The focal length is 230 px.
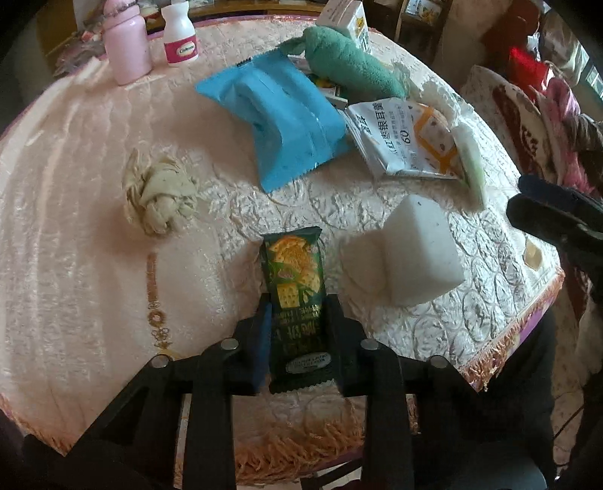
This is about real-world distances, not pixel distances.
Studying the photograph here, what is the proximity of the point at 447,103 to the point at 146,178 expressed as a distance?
0.264 m

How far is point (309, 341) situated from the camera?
107 mm

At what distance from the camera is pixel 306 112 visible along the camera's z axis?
144 millimetres

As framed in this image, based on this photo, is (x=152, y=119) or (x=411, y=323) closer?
(x=411, y=323)

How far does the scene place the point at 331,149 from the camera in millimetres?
160

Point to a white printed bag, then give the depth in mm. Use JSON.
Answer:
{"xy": [403, 136], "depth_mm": 171}

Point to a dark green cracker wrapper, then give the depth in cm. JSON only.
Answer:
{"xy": [296, 279], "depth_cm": 11.6}

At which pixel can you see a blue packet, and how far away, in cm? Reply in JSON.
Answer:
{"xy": [279, 109], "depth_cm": 14.0}

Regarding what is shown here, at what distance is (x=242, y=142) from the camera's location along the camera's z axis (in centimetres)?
17.3

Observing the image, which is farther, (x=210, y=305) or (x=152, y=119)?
(x=152, y=119)

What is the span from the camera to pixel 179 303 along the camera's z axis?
0.397ft

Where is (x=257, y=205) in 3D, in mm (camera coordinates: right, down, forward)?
(-27, -27, 151)

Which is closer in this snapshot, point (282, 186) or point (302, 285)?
point (302, 285)

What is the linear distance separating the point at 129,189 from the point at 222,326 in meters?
0.094

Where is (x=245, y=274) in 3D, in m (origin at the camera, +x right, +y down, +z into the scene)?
(-0.031, 0.016, 0.133)

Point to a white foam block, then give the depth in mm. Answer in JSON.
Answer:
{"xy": [410, 248], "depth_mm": 116}

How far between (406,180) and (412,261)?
0.096 m

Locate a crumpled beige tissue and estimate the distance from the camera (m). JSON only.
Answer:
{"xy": [158, 192], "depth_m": 0.105}

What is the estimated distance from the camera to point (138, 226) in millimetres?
113

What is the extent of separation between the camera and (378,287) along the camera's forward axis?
139 millimetres

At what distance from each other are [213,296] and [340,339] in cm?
7.8

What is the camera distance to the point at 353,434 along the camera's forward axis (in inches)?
3.96
